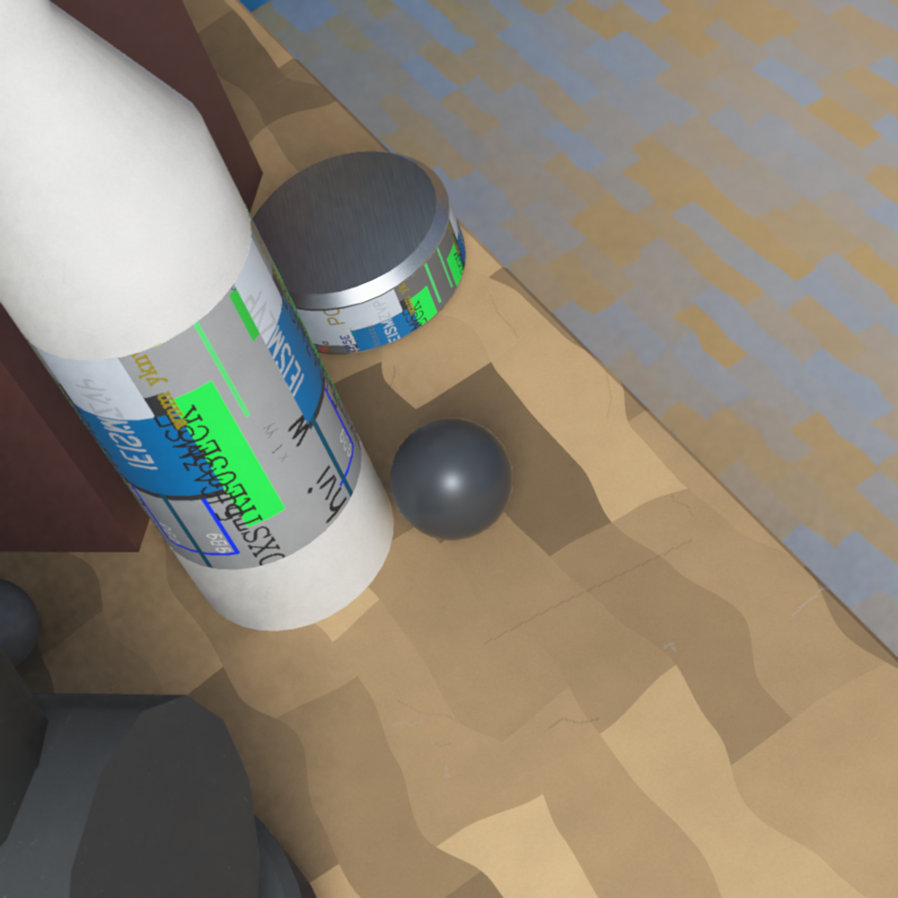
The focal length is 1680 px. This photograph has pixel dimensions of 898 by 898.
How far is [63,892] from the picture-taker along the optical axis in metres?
0.378

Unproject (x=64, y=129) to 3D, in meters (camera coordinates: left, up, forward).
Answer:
(0.099, 0.082, 0.433)

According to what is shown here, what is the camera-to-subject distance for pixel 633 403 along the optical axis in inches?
24.12

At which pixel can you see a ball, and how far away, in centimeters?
(452, 479), 56.4 centimeters

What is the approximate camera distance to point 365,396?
2.129 feet

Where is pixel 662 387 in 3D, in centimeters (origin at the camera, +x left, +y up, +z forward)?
(-22.8, 6.6, 180.3)

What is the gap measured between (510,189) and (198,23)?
1.244 meters

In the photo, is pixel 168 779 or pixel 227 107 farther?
pixel 227 107

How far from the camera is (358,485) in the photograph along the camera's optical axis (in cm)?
57.3

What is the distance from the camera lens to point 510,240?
1997 mm

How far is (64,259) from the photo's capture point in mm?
448

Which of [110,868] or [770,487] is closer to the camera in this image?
[110,868]

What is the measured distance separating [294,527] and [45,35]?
0.616ft

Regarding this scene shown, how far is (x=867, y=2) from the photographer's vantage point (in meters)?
2.087

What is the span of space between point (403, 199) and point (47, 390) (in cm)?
16.6

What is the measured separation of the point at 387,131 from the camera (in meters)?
2.174

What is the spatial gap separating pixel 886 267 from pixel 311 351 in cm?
139.7

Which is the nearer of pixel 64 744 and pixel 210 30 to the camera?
pixel 64 744
